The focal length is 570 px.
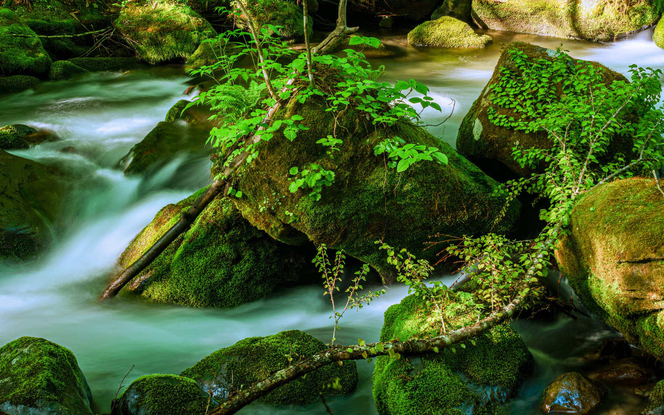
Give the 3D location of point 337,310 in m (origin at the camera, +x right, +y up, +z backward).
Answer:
(0.06, -0.95, -5.31)

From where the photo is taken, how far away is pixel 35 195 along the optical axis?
6.42 metres

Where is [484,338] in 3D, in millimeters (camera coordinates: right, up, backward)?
(1076, -926, -4001)

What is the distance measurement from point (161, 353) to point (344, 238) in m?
1.82

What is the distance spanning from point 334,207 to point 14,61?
305 inches

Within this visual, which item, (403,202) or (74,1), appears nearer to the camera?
(403,202)

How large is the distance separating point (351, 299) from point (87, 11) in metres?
9.94

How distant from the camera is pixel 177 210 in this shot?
592 cm

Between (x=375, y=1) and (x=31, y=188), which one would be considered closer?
(x=31, y=188)

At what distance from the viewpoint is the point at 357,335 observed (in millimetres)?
5007

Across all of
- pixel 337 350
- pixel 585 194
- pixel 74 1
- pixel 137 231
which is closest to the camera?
pixel 337 350

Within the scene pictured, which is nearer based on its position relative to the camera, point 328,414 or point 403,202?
point 328,414

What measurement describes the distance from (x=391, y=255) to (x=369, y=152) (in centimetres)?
99

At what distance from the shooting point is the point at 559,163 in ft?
15.4

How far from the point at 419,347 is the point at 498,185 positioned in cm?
200

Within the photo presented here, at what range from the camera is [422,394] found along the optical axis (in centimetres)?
366

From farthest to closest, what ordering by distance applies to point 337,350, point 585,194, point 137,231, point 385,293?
1. point 137,231
2. point 385,293
3. point 585,194
4. point 337,350

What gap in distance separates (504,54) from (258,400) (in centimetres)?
429

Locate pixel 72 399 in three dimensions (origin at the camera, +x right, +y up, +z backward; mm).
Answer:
(-1632, -1210, -3650)

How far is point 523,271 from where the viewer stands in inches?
164

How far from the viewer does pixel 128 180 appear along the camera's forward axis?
7.06 metres

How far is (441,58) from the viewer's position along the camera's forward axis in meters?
11.0

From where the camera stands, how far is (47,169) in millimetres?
6842
